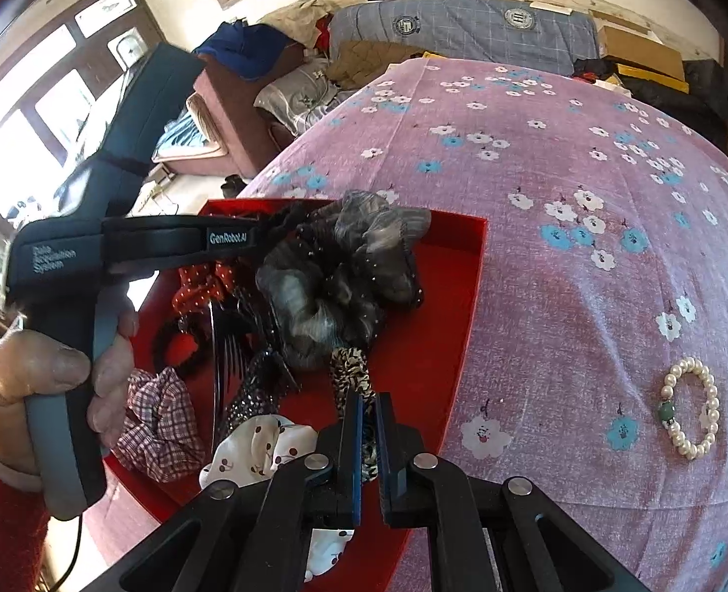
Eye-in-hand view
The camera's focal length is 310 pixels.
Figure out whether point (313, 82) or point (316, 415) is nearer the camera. point (316, 415)
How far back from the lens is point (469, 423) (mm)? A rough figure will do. 145mm
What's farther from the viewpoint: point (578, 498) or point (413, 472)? point (578, 498)
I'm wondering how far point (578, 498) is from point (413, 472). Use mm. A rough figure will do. 123mm
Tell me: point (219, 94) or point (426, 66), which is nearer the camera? point (426, 66)
